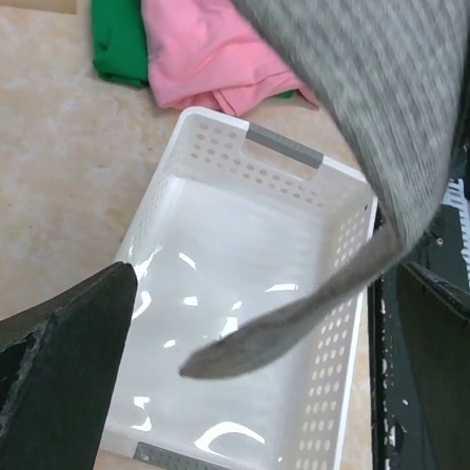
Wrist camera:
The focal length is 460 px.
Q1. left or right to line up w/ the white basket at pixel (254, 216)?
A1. Left

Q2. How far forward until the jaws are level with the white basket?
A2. 241 millimeters

